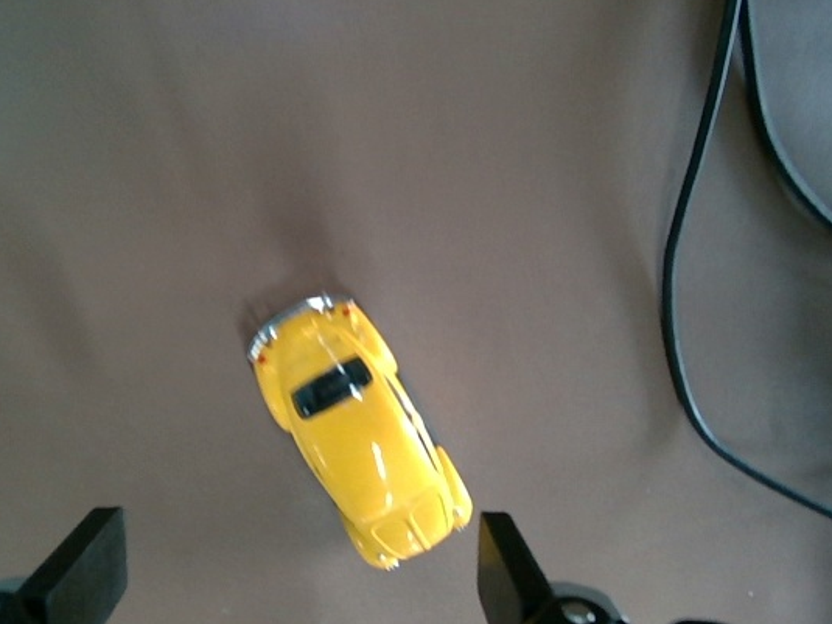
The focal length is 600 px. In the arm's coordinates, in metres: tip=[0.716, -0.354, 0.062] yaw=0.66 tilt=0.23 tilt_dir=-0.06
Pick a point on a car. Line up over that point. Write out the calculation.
Car: pixel (360, 428)
Where the gripper would land: (293, 453)
Offset right in the image: about 0.020 m
Offset up in the image: about 0.011 m
Image right, in the arm's axes = (cos(yaw), sin(yaw)) = (cos(0.66), sin(0.66)) = (0.790, 0.613)
Image up, in the arm's axes = (-sin(yaw), cos(yaw)) = (-0.613, 0.790)
Move = offset right * image right + offset up * image up = 0.020 * (0.790, 0.613) + 0.011 * (-0.613, 0.790) = (0.009, 0.021) m
Goal = tip + move = (0.716, -0.354) + (0.009, 0.021) = (0.725, -0.333) m
Distance to move = sqrt(0.009^2 + 0.021^2) = 0.023 m
Already lined up (within 0.02 m)? 0.023 >= 0.02, so no
